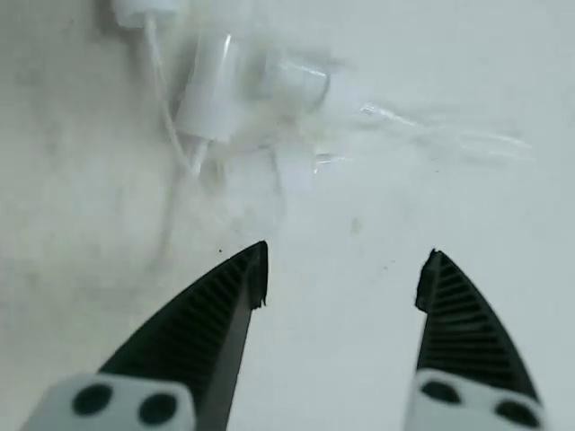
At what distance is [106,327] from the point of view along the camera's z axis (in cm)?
19.7

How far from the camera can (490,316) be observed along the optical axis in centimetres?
9.6

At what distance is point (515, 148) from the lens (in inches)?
8.88

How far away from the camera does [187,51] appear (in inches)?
6.91

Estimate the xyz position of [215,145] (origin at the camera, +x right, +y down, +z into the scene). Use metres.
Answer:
(-0.031, -0.031, 0.188)

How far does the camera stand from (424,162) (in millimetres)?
215

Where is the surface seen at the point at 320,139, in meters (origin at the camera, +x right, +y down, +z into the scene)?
(0.018, -0.035, 0.199)

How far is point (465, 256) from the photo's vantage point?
0.773 ft

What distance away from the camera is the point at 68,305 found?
0.623 ft

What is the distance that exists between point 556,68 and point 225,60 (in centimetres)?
17.7

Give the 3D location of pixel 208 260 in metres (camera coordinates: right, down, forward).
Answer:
(-0.037, 0.024, 0.201)

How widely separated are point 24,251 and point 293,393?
15.6cm

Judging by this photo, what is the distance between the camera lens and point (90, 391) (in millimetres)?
74

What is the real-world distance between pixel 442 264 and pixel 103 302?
153 mm

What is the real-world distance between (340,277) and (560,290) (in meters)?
0.15

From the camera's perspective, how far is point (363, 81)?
0.20m

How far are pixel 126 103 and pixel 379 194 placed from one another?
0.423ft

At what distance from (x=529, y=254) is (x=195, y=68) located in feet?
0.71
